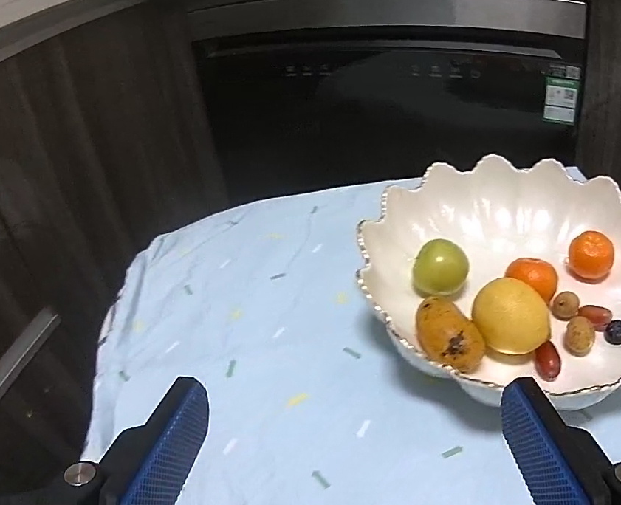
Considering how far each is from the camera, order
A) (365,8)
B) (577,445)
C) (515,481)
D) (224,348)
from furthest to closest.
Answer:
1. (365,8)
2. (224,348)
3. (515,481)
4. (577,445)

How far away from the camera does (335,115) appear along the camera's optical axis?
66.7 centimetres

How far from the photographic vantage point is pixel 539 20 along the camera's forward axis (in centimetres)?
46.1

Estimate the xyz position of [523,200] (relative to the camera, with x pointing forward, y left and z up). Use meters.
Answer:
(0.421, -0.214, 0.054)

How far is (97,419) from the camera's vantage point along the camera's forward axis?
0.322 metres

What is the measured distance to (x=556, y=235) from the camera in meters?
0.400

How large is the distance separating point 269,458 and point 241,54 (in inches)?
22.96

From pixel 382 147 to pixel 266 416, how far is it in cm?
47.4

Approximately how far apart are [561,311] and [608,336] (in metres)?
0.045

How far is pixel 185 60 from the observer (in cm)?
69.0

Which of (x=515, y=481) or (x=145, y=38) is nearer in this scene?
(x=515, y=481)

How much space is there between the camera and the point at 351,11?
551 millimetres

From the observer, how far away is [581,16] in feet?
1.419

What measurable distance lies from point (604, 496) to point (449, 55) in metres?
0.585

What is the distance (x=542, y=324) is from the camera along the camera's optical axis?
28.8 cm

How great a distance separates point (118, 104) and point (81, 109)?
0.072 metres

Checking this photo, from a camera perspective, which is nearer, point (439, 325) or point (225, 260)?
point (439, 325)

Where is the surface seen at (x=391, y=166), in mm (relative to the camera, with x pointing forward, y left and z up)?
(687, -124, 134)

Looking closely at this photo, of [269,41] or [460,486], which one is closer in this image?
[460,486]

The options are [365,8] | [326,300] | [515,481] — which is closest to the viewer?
[515,481]

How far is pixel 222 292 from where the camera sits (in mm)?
429

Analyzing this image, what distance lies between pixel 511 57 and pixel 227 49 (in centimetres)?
42.3

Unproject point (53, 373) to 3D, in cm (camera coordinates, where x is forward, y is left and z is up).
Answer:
(55.0, 36.5, -16.5)
